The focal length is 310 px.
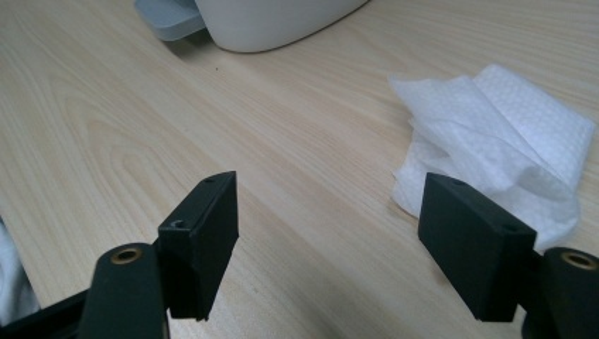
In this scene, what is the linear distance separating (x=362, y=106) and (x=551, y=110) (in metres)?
0.094

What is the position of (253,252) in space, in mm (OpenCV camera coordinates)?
(-21, 39, 144)

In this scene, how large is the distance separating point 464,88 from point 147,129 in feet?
0.628

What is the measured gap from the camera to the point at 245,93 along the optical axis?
210 millimetres

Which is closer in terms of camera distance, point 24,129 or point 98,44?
point 24,129

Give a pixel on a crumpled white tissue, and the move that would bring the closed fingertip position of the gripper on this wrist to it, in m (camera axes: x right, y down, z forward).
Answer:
(495, 141), offset (0.070, -0.018, 0.010)

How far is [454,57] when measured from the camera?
0.672 feet

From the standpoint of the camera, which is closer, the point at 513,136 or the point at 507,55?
the point at 513,136

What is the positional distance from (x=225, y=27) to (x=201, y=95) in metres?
0.053

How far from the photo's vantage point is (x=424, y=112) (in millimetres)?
150

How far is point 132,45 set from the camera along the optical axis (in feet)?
0.871

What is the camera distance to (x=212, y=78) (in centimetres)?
22.5

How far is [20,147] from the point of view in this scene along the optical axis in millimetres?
208

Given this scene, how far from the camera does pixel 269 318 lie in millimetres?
126

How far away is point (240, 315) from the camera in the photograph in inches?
5.06

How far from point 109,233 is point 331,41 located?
194 mm

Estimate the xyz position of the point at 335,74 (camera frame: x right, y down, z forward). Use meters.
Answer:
(0.025, -0.065, 0.210)

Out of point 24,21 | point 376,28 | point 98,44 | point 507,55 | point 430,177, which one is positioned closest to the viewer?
point 430,177
